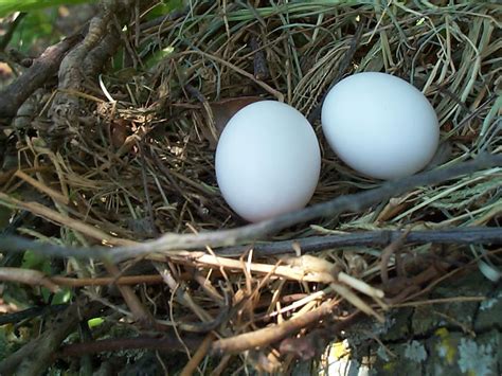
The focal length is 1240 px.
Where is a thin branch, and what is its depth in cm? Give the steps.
Pixel: (131, 344)
Opposite edges: (61, 350), (201, 340)
Apparent size = sqrt((201 - 61)**2 + (350 - 340)**2) = 140 px
Real size ~ 3.7 cm
Distance = focal length * real size / apparent size = 1240 * 3.7 / 140 = 32.8 cm
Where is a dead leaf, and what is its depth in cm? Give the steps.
Pixel: (226, 114)
Opposite edges: (205, 138), (243, 96)
Apparent size = sqrt((243 - 205)**2 + (138 - 96)**2) = 57 px
Real size ~ 1.8 cm
Distance = focal length * real size / apparent size = 1240 * 1.8 / 57 = 39.2 cm
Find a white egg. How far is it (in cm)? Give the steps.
Pixel: (267, 160)
Opposite edges: (258, 220), (276, 102)
Apparent size = sqrt((276 - 258)**2 + (220 - 102)**2) = 119 px
Real size ~ 3.4 cm
Distance = focal length * real size / apparent size = 1240 * 3.4 / 119 = 35.4 cm
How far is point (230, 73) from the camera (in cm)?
40.6
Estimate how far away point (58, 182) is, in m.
0.36
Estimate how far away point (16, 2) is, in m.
0.39
